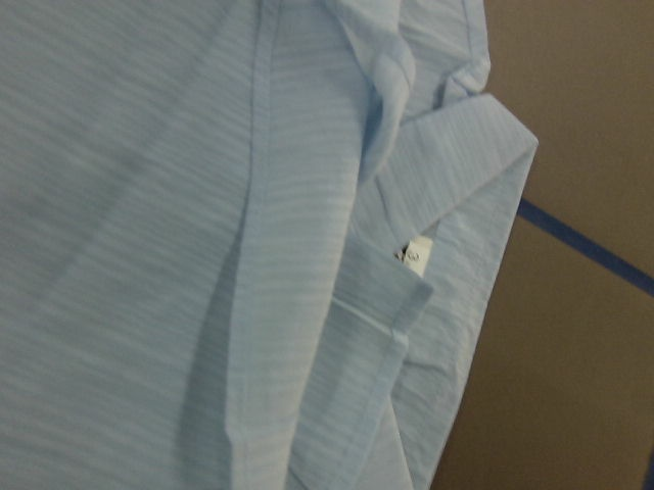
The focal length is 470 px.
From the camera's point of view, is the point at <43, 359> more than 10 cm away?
yes

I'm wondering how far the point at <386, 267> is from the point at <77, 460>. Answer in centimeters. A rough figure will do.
15 cm

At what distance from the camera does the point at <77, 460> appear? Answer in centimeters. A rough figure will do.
18 cm

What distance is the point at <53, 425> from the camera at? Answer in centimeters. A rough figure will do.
18 cm

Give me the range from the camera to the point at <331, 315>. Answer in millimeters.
219 mm

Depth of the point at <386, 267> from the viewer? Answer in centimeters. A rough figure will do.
23 cm

